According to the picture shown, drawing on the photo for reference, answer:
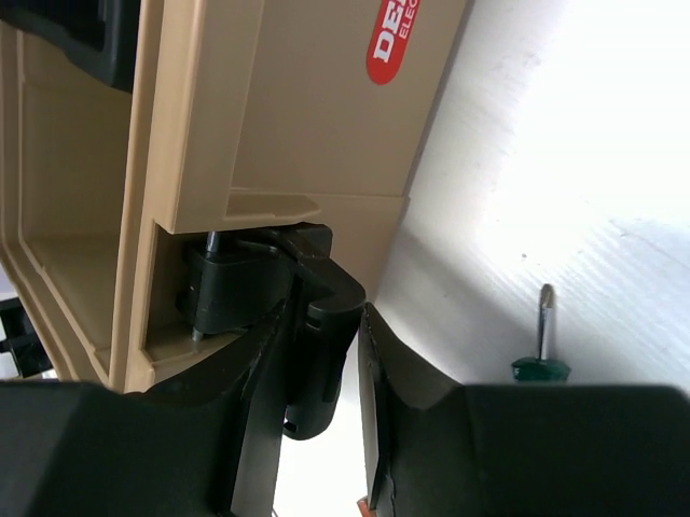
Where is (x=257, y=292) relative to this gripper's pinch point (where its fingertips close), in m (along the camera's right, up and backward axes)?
(-0.026, 0.007, -0.003)

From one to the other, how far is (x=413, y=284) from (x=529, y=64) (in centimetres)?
13.7

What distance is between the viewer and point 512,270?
226 millimetres

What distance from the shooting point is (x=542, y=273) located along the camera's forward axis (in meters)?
0.215

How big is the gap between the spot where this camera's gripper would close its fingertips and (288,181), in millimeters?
61

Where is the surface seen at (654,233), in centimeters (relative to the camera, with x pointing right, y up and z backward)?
(13.5, 1.4, -18.2)

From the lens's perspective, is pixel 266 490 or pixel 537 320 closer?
pixel 266 490

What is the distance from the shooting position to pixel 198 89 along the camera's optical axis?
0.113 meters

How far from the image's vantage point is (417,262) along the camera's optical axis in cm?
26.4

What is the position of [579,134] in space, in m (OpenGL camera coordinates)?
(0.111, 0.062, -0.197)

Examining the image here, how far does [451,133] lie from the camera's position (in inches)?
9.43

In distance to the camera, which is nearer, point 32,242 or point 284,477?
point 32,242

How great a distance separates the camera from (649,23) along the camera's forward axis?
176 millimetres

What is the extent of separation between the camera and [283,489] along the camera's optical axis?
389mm

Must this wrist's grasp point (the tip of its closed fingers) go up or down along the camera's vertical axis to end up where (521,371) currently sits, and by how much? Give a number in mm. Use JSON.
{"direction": "down", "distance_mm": 36}

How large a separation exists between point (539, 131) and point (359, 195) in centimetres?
9.5

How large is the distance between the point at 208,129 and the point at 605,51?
0.179 metres

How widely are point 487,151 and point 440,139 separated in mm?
30

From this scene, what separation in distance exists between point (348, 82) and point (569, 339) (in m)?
0.163

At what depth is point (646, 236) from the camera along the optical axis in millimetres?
184

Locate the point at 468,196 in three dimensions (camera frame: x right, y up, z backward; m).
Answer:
(0.069, 0.039, -0.238)

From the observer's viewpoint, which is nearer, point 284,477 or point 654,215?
point 654,215

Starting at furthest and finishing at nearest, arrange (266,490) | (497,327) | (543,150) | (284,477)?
1. (284,477)
2. (497,327)
3. (543,150)
4. (266,490)

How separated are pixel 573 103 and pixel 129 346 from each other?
21.9 cm

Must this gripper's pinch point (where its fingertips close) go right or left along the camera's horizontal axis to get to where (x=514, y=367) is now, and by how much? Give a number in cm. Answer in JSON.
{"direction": "right", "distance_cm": 9.1}

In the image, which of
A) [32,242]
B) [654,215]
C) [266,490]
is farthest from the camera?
[32,242]

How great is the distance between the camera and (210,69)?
0.113 metres
